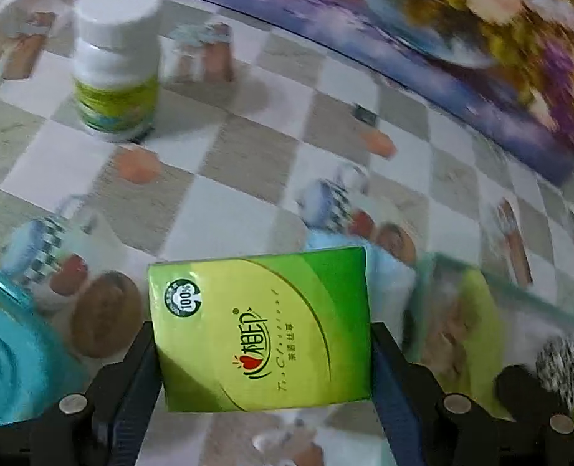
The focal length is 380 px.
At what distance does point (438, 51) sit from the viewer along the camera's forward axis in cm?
35.2

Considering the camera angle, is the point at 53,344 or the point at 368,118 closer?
the point at 53,344

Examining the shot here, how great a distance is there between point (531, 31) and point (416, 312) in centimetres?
32.7

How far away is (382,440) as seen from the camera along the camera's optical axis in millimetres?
216

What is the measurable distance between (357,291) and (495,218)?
0.301m

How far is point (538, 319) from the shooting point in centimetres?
29.8

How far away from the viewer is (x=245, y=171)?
26.9 cm

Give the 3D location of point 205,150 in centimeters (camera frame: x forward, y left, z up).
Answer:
(26.7, 5.8, 5.9)

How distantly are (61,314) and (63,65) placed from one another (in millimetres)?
209

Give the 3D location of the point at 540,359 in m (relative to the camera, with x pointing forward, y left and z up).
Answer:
(0.276, -0.229, -0.112)

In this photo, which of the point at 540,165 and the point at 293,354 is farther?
the point at 540,165

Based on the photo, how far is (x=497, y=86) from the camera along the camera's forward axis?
363 mm

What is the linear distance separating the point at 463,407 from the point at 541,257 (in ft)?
1.151

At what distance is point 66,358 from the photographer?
12.3 centimetres

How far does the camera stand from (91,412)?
0.070 metres

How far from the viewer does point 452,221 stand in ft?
1.036

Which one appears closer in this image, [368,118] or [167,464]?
[167,464]

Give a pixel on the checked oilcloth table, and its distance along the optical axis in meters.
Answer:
[263, 153], 0.281 meters

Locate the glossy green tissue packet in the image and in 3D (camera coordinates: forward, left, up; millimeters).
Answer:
[263, 331], at (102, 6, -27)
